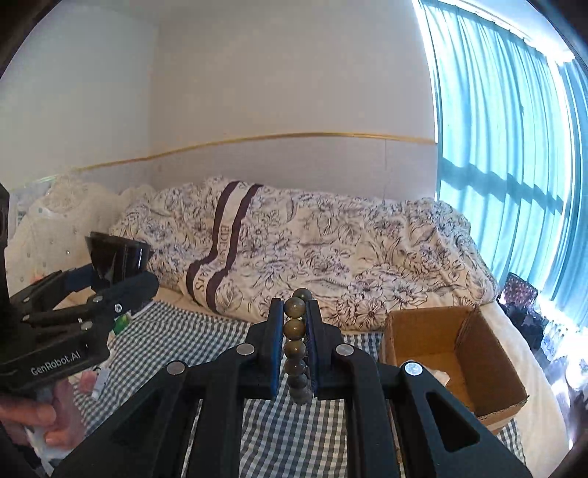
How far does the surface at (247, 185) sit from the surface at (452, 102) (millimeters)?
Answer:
1370
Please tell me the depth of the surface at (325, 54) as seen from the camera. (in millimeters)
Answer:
984
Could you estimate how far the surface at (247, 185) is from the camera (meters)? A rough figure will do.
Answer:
1.02
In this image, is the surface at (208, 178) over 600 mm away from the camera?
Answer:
yep
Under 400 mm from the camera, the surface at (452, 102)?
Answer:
nope
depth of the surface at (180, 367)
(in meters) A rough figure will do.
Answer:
0.06
